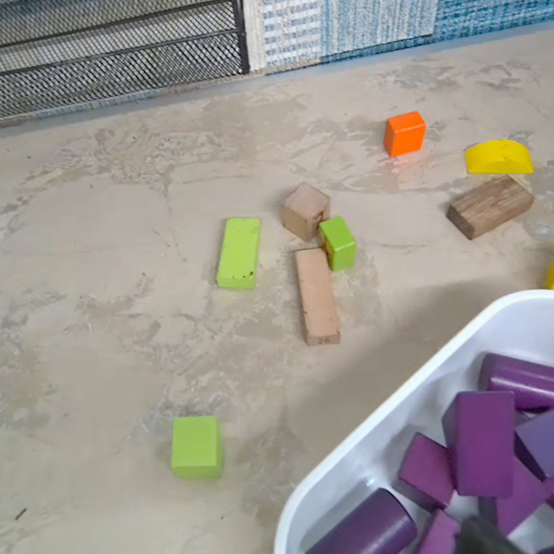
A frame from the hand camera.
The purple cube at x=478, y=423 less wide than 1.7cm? no
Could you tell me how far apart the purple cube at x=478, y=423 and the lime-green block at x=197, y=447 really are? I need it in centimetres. ~16.4cm
